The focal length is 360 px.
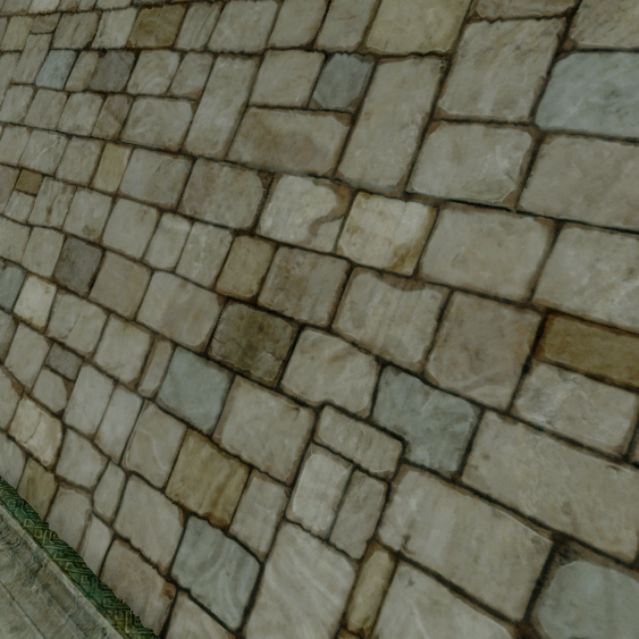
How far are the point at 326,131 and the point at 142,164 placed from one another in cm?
133

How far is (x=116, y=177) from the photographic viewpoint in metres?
2.52

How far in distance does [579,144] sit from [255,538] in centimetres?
216

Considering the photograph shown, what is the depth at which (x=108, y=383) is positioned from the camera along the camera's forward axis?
2.25 meters

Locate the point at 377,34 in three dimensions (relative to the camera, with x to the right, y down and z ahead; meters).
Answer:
(0.30, -1.45, 1.84)

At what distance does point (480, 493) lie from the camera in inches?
52.8

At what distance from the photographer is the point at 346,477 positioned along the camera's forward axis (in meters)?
1.56

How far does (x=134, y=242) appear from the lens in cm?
234

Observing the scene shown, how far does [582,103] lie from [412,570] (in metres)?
1.94

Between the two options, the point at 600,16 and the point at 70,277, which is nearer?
the point at 600,16

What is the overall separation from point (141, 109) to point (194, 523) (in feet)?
8.63

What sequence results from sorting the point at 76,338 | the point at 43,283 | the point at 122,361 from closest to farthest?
the point at 122,361
the point at 76,338
the point at 43,283

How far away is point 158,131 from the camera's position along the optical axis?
2.42 meters

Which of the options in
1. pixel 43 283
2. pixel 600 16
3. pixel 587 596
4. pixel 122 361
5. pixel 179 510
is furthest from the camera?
pixel 43 283

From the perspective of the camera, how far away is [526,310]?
1373 millimetres

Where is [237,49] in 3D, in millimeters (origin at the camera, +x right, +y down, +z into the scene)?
(-500, -1661, 2252)

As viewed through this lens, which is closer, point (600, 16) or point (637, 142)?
point (637, 142)

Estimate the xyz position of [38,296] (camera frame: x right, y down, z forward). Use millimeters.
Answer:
(-2029, -163, 2681)

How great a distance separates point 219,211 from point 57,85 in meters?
2.24

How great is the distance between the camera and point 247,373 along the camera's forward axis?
1842mm

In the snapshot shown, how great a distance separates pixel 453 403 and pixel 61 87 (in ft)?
12.4

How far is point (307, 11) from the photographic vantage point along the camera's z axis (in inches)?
80.9

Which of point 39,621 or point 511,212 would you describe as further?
point 39,621
